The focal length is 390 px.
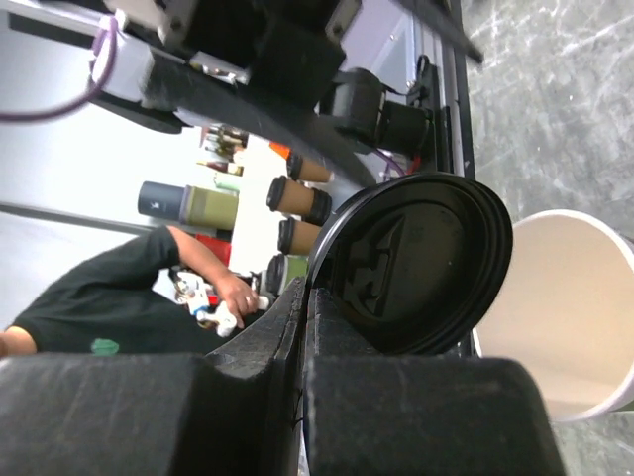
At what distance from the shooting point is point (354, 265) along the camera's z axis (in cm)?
15.3

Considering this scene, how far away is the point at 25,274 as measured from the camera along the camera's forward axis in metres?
2.455

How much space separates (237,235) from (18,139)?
1.574 metres

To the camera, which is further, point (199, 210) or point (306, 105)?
point (199, 210)

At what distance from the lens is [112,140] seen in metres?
2.661

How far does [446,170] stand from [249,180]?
2.196 metres

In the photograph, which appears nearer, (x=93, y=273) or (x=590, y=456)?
(x=590, y=456)

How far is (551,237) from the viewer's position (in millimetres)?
200

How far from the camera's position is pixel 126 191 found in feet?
8.708

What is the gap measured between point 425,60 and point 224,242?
212.7cm

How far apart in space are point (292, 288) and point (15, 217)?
3.073 meters

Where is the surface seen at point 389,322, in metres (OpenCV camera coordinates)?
(0.028, 0.038, 0.168)

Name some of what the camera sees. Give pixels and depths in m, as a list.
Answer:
- lid [416, 262]: 0.164 m

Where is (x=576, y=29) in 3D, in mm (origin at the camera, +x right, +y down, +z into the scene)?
(206, -169, 316)

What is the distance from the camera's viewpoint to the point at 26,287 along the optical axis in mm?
2448

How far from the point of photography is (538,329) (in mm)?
209

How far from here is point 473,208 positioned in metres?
0.157

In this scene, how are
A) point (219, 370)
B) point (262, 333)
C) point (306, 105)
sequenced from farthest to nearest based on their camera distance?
point (306, 105) → point (262, 333) → point (219, 370)
